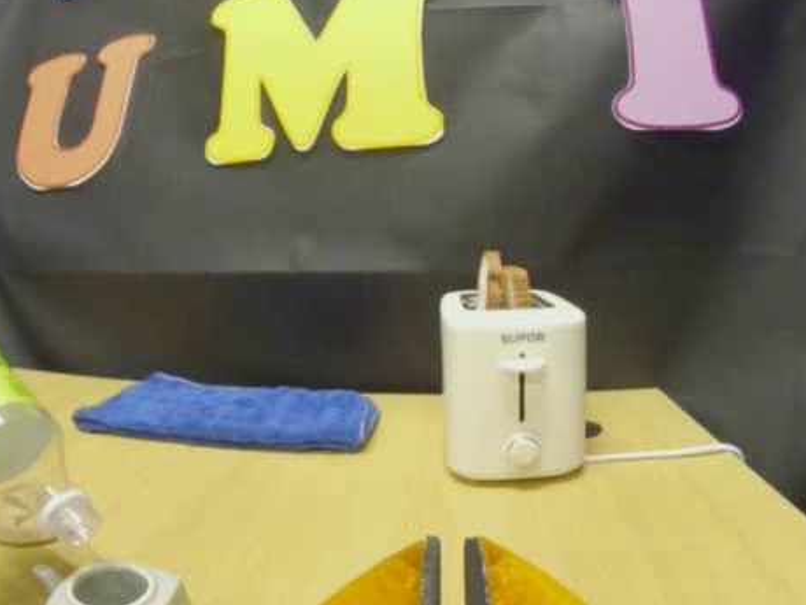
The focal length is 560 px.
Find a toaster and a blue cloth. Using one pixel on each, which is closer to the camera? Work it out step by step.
Toaster: at (516, 348), depth ~ 45.6 cm
Blue cloth: at (172, 409), depth ~ 58.2 cm
Compare the depths: 45.6 < 58.2
Answer: toaster
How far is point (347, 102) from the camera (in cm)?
69.6
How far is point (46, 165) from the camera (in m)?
0.76
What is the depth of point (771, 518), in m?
0.35
